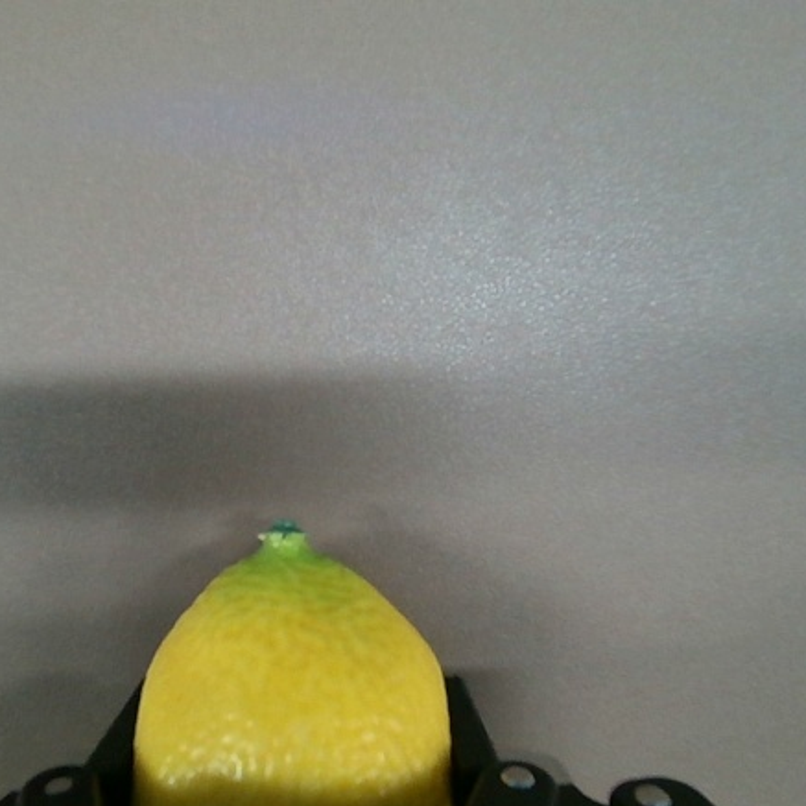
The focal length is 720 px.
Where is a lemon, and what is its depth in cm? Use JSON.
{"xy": [292, 742], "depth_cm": 10.8}
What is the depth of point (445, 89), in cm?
14.5
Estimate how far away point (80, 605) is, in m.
0.157
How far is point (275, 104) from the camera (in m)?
0.144
